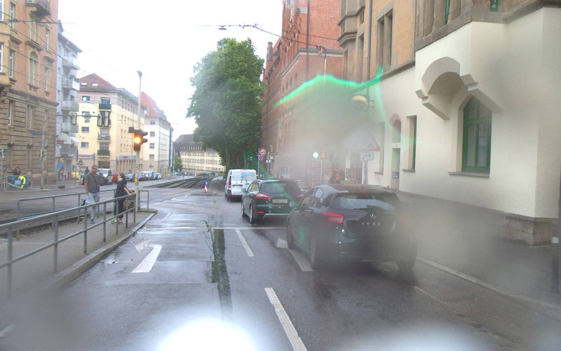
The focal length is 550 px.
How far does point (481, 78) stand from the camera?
472 inches

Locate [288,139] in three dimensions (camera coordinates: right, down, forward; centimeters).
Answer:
(80, -351, 5622)

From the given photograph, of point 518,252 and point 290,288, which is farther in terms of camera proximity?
point 518,252

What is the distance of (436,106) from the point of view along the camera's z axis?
15200 millimetres

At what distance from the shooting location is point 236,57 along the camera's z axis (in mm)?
74206

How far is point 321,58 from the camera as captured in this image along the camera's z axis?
49098mm

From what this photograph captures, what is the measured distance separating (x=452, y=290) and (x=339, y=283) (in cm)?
165

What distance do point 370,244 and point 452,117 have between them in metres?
7.59

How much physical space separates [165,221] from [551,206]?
12191mm

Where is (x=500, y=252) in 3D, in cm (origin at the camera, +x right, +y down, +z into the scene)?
(417, 139, 1047)

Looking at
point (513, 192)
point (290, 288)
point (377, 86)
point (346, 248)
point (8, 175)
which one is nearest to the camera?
point (290, 288)

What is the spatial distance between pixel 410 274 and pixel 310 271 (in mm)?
1609

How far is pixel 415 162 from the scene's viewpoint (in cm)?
1890

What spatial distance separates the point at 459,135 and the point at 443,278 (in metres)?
7.36

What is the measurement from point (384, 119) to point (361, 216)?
13.4 metres

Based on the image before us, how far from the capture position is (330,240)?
8758 mm

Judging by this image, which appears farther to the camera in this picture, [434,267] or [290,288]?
[434,267]

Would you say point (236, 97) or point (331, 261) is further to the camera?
point (236, 97)

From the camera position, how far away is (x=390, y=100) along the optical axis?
20893 millimetres

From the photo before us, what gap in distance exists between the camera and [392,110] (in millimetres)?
20531

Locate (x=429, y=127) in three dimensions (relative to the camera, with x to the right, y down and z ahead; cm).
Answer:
(457, -142, 1692)

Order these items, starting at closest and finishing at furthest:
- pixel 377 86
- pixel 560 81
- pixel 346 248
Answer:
1. pixel 346 248
2. pixel 560 81
3. pixel 377 86

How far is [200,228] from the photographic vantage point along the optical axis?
1661cm
